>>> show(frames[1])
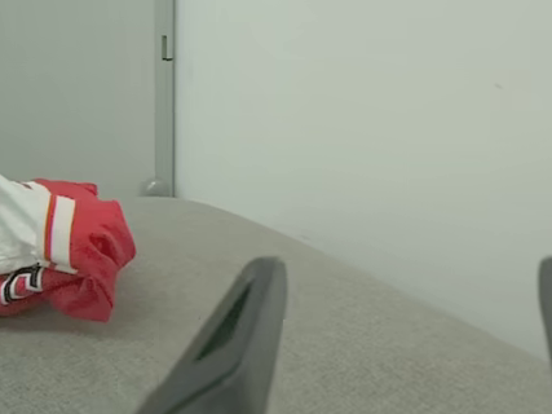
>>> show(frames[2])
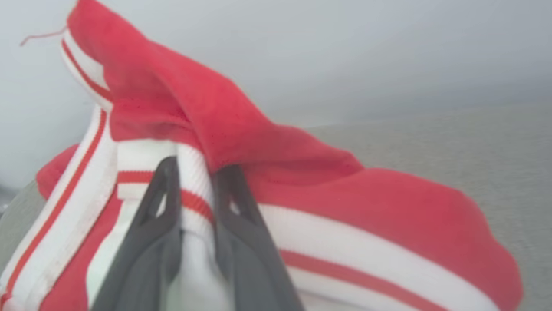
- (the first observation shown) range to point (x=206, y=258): 21.4 in.
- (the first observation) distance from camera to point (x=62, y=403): 13.6 in.
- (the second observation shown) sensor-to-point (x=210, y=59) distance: 19.5 in.
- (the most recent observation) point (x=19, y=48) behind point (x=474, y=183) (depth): 2.4 in.
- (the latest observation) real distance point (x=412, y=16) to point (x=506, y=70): 7.5 in.
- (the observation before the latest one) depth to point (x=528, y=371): 16.2 in.
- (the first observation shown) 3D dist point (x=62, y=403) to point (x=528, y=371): 11.5 in.
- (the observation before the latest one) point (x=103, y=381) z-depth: 14.3 in.
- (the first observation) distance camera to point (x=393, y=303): 19.8 in.
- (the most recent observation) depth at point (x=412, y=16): 19.3 in.
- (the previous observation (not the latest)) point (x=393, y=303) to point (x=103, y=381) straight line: 9.2 in.
